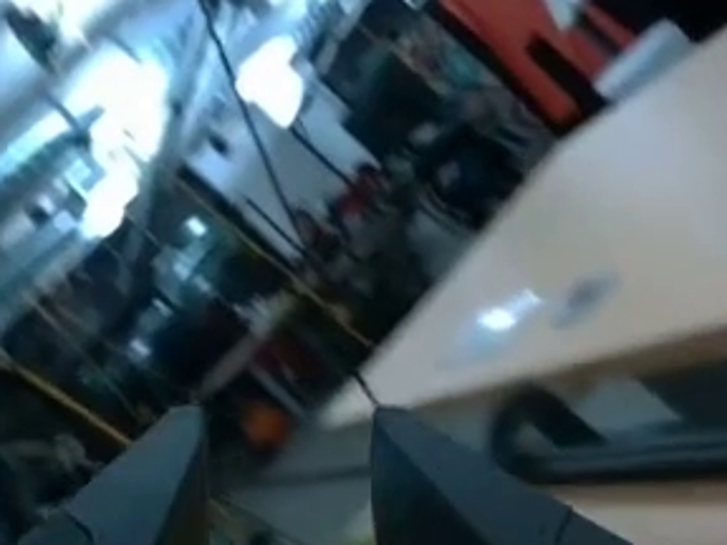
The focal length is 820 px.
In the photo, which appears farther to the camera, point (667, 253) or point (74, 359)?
point (74, 359)

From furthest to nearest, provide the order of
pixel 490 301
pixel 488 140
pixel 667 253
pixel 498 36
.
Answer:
pixel 488 140, pixel 498 36, pixel 490 301, pixel 667 253

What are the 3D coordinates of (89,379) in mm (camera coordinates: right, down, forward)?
(-1586, 622, 4543)

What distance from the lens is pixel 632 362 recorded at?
2.158 ft

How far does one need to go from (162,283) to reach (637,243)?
13.513ft

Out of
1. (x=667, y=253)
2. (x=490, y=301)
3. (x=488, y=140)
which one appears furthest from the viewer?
(x=488, y=140)

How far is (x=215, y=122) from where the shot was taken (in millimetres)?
4859

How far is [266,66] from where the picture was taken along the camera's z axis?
4831 millimetres

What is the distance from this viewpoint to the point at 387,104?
4.619m

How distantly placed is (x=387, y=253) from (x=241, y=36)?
5.010 ft

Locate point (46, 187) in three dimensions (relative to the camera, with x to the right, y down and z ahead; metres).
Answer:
(-1.860, -0.503, 4.590)

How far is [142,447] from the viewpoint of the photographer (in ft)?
0.286

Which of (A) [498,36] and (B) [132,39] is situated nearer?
(A) [498,36]

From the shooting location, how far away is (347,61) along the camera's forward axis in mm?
4686

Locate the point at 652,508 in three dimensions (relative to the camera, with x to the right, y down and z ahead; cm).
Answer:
(17.4, 14.6, 53.8)

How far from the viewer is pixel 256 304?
15.386 feet

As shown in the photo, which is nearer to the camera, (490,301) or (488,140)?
(490,301)

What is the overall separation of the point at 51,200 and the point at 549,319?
430.4 cm

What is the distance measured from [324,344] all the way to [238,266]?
0.678 metres

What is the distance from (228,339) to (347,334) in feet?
2.229

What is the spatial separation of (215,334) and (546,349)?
13.125 ft

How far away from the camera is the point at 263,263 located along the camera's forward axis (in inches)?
186.38

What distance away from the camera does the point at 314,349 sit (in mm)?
4631
